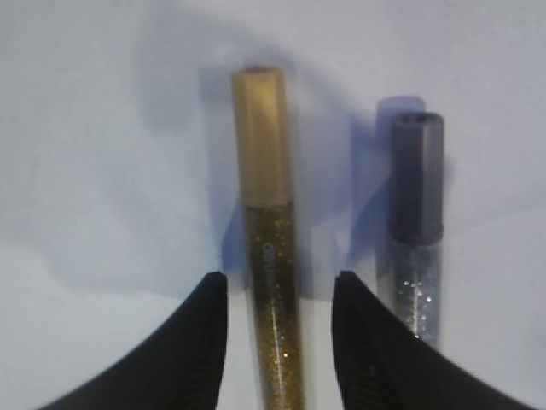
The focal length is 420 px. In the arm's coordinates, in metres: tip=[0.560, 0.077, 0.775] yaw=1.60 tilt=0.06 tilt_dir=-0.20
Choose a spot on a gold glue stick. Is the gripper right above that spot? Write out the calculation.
Gold glue stick: at (269, 255)
Spot straight below the gripper: (281, 301)
Gap right in the picture ≈ -0.004 m
Gap up in the picture ≈ 0.017 m
Picture right, in the arm's axes = (cos(yaw), sin(yaw)) = (cos(1.60), sin(1.60)) = (-0.029, 1.000)
Picture up, in the arm's axes = (-sin(yaw), cos(yaw)) = (-1.000, -0.029)
Move = gap right · picture right + gap up · picture up = -0.004 · (-0.029, 1.000) + 0.017 · (-1.000, -0.029) = (-0.017, -0.004) m
Target = tip + move = (0.560, 0.077) + (-0.017, -0.004) = (0.543, 0.073) m
Length of the move = √((-0.017)² + (-0.004)²) = 0.017 m
Lined up (within 0.02 m)? 0.017 < 0.02, so yes
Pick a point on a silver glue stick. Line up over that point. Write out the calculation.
Silver glue stick: at (416, 214)
Spot straight below the gripper: (281, 301)
Gap right in the picture ≈ 0.034 m
Gap up in the picture ≈ 0.029 m
Picture right, in the arm's axes = (cos(yaw), sin(yaw)) = (cos(1.60), sin(1.60)) = (-0.029, 1.000)
Picture up, in the arm's axes = (-sin(yaw), cos(yaw)) = (-1.000, -0.029)
Move = gap right · picture right + gap up · picture up = 0.034 · (-0.029, 1.000) + 0.029 · (-1.000, -0.029) = (-0.030, 0.033) m
Target = tip + move = (0.560, 0.077) + (-0.030, 0.033) = (0.530, 0.110) m
Length of the move = √((-0.030)² + 0.033²) = 0.045 m
Lined up already (within 0.02 m)? 0.045 ≥ 0.02, so no
